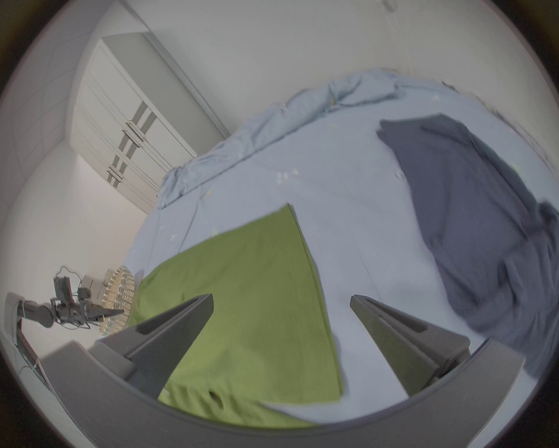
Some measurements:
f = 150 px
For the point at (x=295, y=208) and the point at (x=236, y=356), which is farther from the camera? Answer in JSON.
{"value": "point at (x=295, y=208)"}
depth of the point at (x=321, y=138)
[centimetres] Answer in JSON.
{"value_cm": 34.5}
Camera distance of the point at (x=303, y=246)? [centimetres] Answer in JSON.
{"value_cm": 19.4}
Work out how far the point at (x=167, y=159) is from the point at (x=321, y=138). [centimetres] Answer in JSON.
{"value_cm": 140.1}
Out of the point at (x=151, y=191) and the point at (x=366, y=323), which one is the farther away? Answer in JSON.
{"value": "point at (x=151, y=191)"}
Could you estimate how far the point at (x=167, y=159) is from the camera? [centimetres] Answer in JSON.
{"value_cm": 111.5}
